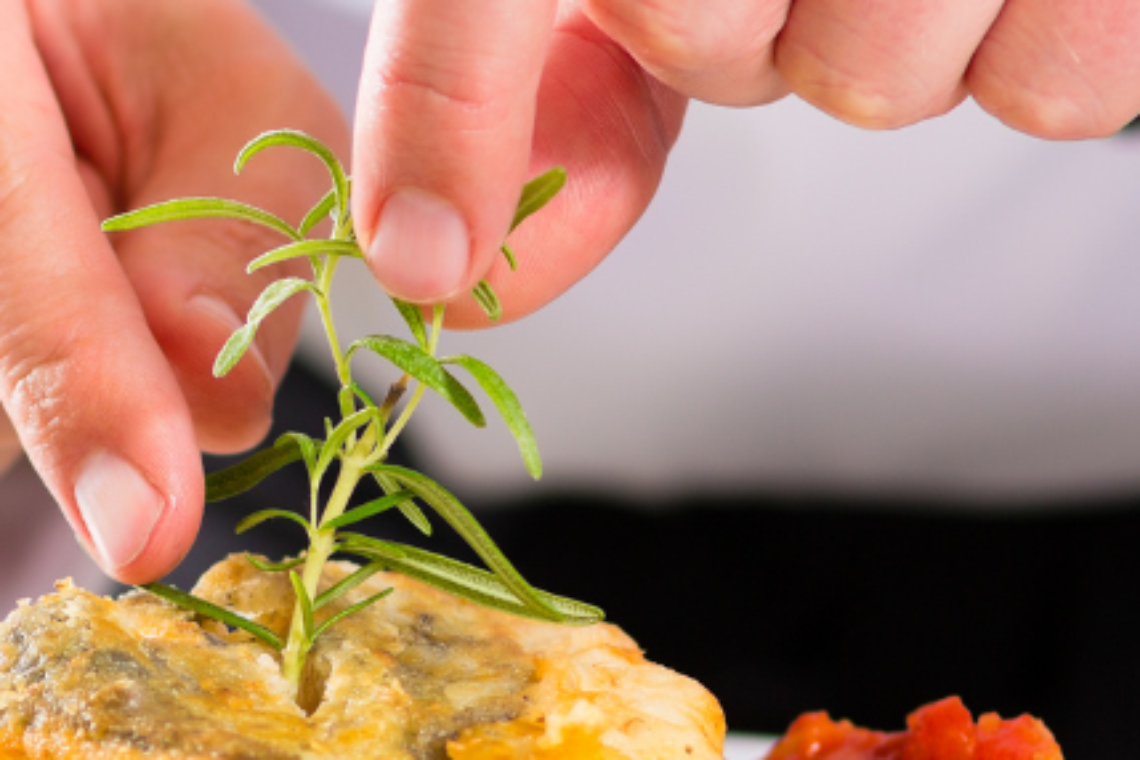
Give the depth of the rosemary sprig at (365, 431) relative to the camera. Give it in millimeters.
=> About 507 millimeters from the camera.
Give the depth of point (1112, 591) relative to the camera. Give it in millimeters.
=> About 685 millimeters from the camera.
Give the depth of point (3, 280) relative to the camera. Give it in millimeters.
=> About 498 millimeters from the camera.
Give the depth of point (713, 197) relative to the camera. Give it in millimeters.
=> About 657 millimeters from the camera.
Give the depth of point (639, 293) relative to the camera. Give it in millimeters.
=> About 671 millimeters from the camera.
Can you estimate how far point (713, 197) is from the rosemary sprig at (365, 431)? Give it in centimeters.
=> That's roughly 16.6 centimeters.
